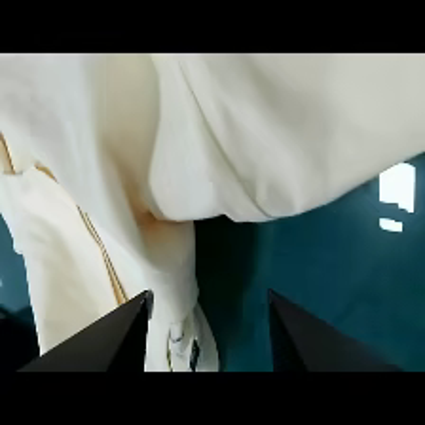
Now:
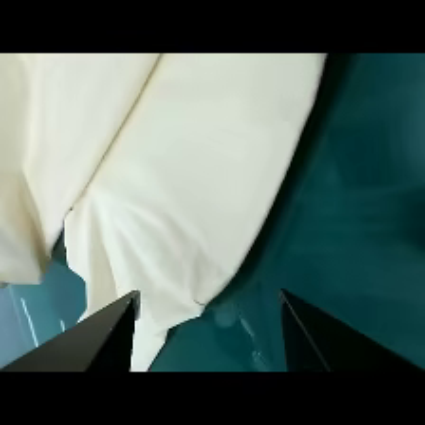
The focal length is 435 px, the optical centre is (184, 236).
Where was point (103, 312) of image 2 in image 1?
on the gripper
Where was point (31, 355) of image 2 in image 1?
on the gripper
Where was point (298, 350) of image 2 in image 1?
on the gripper
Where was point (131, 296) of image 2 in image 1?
on the gripper
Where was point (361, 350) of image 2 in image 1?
on the gripper
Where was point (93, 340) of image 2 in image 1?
on the gripper
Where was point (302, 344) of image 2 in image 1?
on the gripper
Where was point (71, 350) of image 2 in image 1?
on the gripper
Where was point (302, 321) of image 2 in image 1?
on the gripper
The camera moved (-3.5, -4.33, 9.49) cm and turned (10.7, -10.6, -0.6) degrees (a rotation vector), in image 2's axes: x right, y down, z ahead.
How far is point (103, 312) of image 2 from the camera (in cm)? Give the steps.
In image 1: it moves with the camera, so can't triangulate
Estimated depth ~ 14.4 cm
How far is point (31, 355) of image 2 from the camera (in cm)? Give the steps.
In image 1: it moves with the camera, so can't triangulate
Estimated depth ~ 11.3 cm
